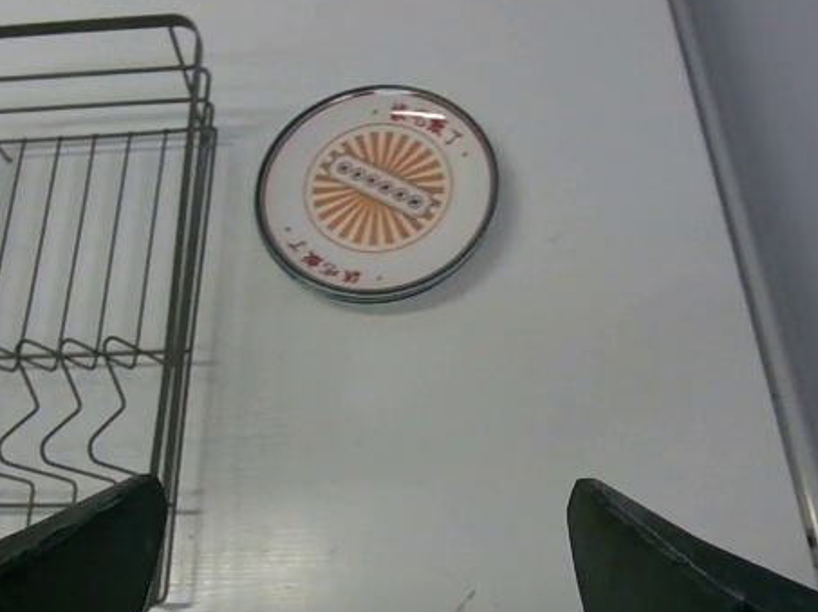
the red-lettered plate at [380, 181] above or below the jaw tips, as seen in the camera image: above
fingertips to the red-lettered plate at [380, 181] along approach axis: 40 cm
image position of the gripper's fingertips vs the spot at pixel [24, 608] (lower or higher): higher
